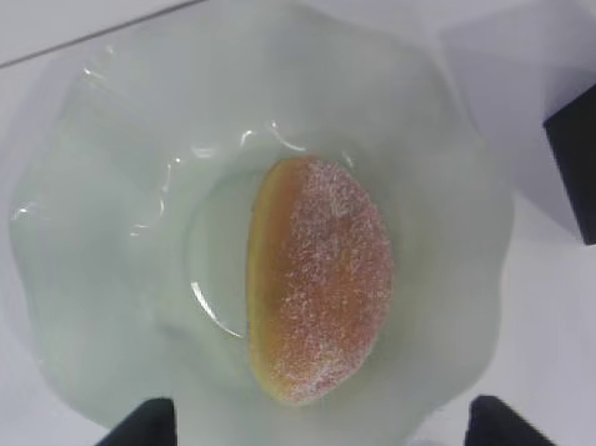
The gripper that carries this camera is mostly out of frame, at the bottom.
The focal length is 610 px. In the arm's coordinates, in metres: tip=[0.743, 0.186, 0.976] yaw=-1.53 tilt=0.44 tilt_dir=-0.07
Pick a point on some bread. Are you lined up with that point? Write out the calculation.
Bread: at (320, 276)
Spot straight below the gripper: (300, 375)
Gap right in the picture ≈ 0.008 m
Gap up in the picture ≈ 0.043 m
Picture right, in the arm's axes = (cos(yaw), sin(yaw)) = (cos(-1.53), sin(-1.53)) = (0.041, -0.999)
Picture up, in the arm's axes = (-sin(yaw), cos(yaw)) = (0.999, 0.041)
Move = gap right × picture right + gap up × picture up = 0.008 × (0.041, -0.999) + 0.043 × (0.999, 0.041) = (0.043, -0.006) m
New position = tip + move = (0.743, 0.186) + (0.043, -0.006) = (0.786, 0.180) m
Length of the move = √(0.043² + (-0.006)²) = 0.043 m
Lined up (within 0.02 m)? 0.043 ≥ 0.02, so no
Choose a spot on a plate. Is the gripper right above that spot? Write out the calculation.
Plate: at (73, 224)
Spot straight below the gripper: (300, 375)
Gap right in the picture ≈ -0.104 m
Gap up in the picture ≈ 0.067 m
Picture right, in the arm's axes = (cos(yaw), sin(yaw)) = (cos(-1.53), sin(-1.53)) = (0.041, -0.999)
Picture up, in the arm's axes = (-sin(yaw), cos(yaw)) = (0.999, 0.041)
Move = gap right × picture right + gap up × picture up = -0.104 × (0.041, -0.999) + 0.067 × (0.999, 0.041) = (0.063, 0.107) m
New position = tip + move = (0.743, 0.186) + (0.063, 0.107) = (0.806, 0.293) m
Length of the move = √(0.063² + 0.107²) = 0.124 m
Lined up (within 0.02 m)? 0.124 ≥ 0.02, so no
